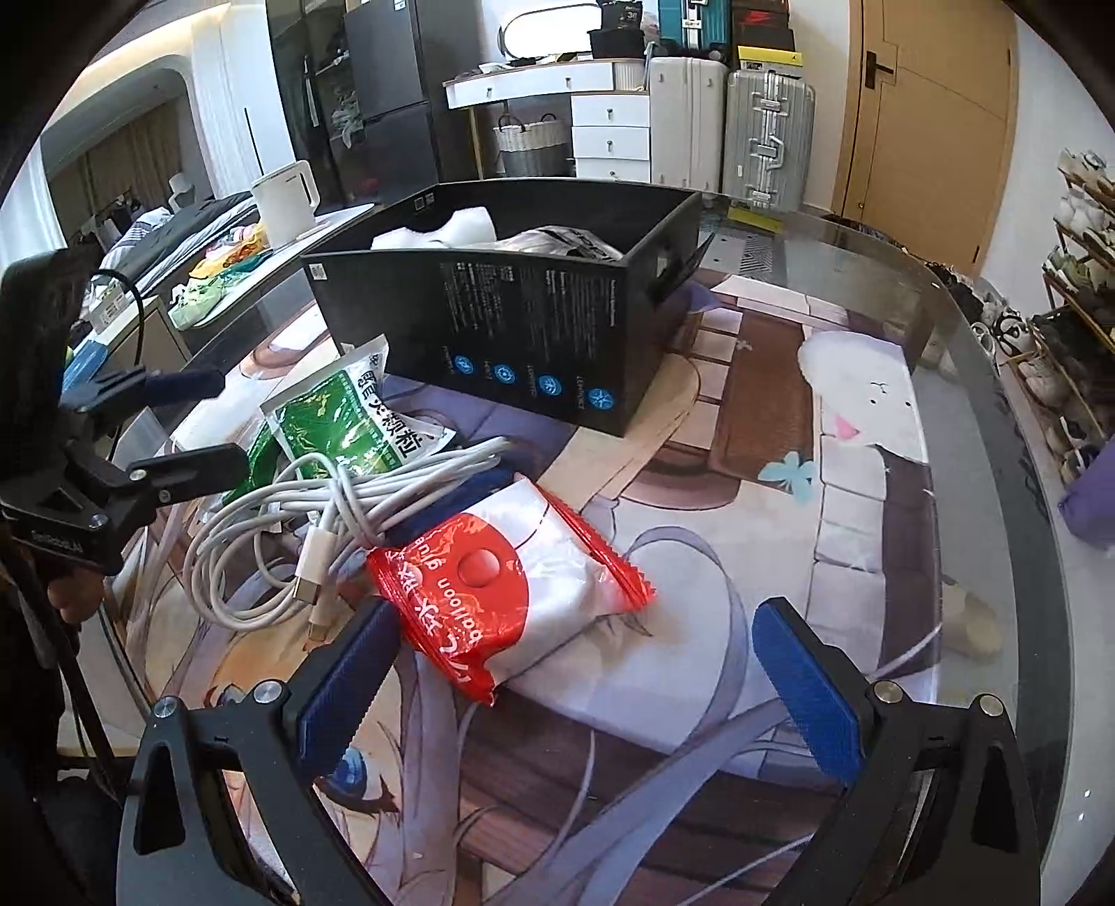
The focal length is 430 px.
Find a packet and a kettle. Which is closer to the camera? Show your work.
Packet: at (497, 586), depth ≈ 11.1 cm
Kettle: at (288, 199), depth ≈ 72.1 cm
Comparison: 11.1 < 72.1
Closer to the camera: packet
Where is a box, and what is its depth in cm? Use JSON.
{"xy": [559, 338], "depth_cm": 14.5}
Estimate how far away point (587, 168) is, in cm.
153.4
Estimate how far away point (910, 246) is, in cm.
146.5
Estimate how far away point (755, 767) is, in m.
0.094
